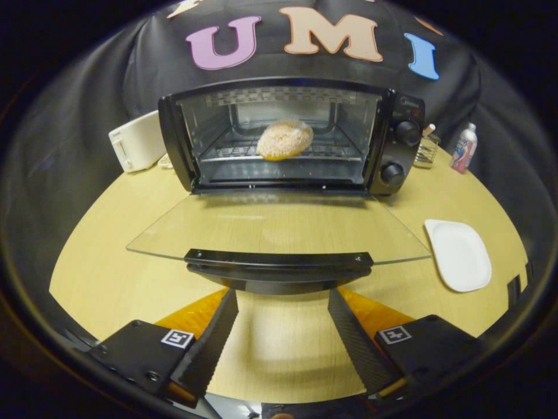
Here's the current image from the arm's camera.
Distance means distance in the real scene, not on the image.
Length of the straight line joining the spot at [221, 88] and the spot at [164, 126]?

92 mm

Next: the spot at [249, 188] or the spot at [147, 171], which is closer to the camera?

The spot at [249, 188]

Give a pixel on a black handle, and its distance along the optical axis in millimeters.

[279, 270], 122 mm

Tell me if the white toaster is beyond 200 mm from the camera. (Y/N)

Y

